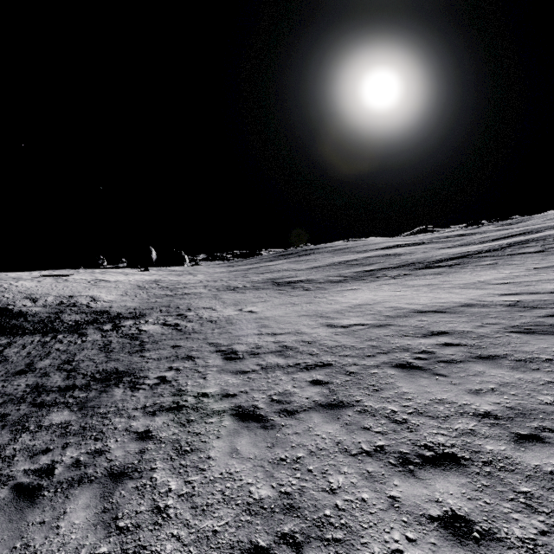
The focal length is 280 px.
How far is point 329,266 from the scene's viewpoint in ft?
132

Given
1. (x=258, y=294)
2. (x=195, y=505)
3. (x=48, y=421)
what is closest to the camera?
(x=195, y=505)

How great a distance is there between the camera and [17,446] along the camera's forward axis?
6633 mm

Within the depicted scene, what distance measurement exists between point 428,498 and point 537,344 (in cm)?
610

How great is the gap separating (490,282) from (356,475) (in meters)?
15.9

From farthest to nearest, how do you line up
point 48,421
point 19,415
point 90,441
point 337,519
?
point 19,415
point 48,421
point 90,441
point 337,519

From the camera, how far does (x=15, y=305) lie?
2823cm

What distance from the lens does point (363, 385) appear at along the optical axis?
648 centimetres

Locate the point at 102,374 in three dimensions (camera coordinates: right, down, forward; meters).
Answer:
(-6.83, 3.82, 10.85)

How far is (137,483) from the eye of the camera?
4637 mm

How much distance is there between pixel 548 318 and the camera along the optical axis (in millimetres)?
8812

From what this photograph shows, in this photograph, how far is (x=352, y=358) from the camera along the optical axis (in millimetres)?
8117

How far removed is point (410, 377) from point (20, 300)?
38.9 meters

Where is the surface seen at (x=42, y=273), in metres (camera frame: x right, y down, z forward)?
(-47.28, -0.61, 55.94)

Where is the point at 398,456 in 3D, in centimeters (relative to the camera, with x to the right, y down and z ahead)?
(184, 272, 420)

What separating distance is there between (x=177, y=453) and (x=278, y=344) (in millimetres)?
5852

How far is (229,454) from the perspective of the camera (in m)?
4.90

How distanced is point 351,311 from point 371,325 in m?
3.15

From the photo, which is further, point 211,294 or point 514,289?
point 211,294

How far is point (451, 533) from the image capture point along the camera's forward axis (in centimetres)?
301

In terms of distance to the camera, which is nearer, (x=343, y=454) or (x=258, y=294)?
(x=343, y=454)

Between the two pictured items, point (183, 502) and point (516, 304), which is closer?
point (183, 502)

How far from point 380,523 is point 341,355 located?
5.34 m
